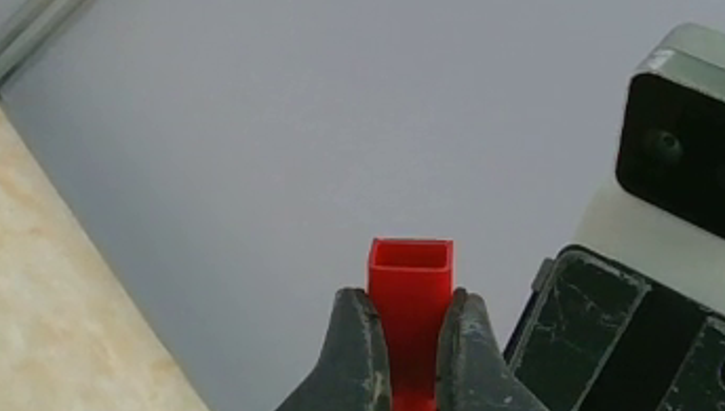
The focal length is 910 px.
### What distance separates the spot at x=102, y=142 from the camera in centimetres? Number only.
81.4

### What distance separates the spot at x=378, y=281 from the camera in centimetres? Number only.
13.8

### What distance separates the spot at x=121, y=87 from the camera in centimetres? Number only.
81.2

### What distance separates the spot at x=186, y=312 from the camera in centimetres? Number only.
77.2

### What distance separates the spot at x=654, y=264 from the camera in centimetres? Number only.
21.8

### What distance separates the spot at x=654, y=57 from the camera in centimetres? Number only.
20.7

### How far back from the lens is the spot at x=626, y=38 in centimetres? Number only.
66.9

